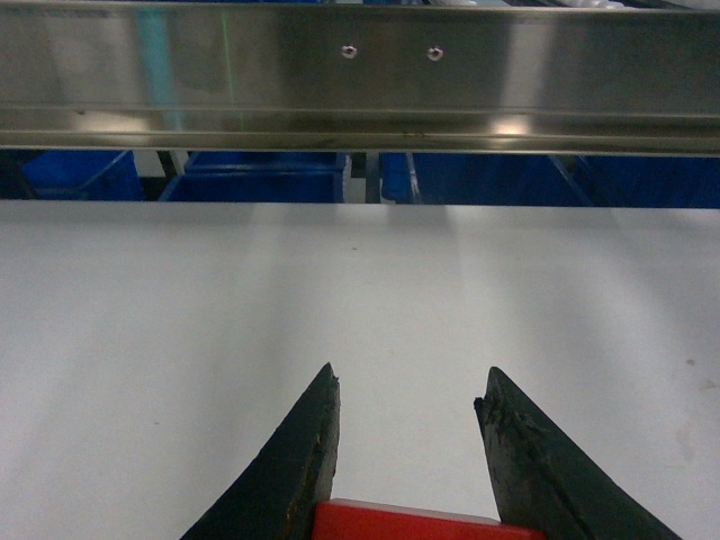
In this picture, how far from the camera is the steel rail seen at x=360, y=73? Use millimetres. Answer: About 310 millimetres from the camera.
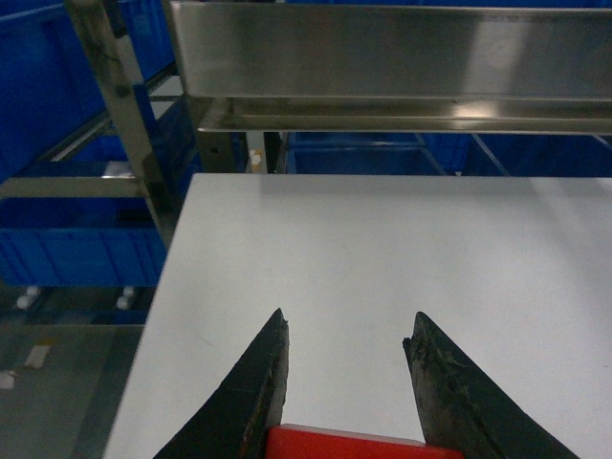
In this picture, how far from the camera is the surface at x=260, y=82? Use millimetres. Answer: About 324 millimetres from the camera.
